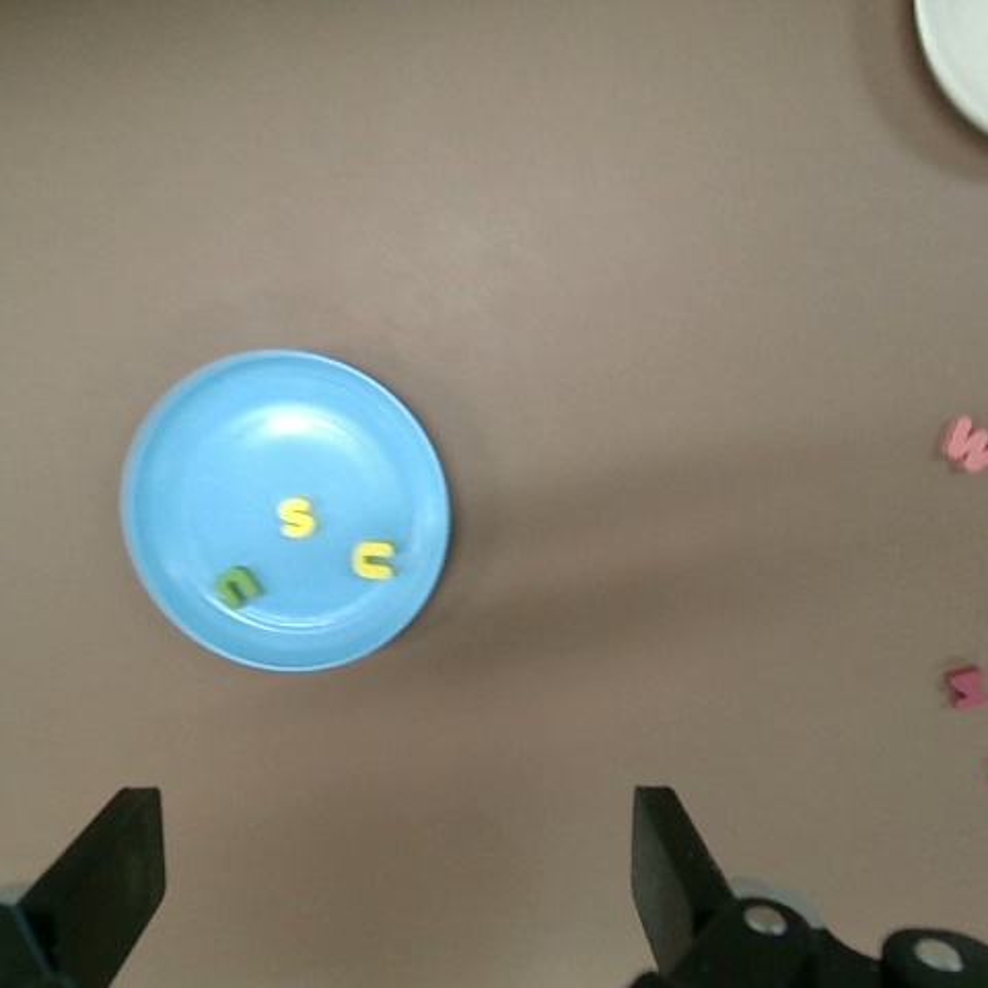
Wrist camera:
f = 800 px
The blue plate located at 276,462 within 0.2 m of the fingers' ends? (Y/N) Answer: N.
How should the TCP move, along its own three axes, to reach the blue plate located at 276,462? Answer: Left 0.098 m, up 0.058 m and forward 0.336 m.
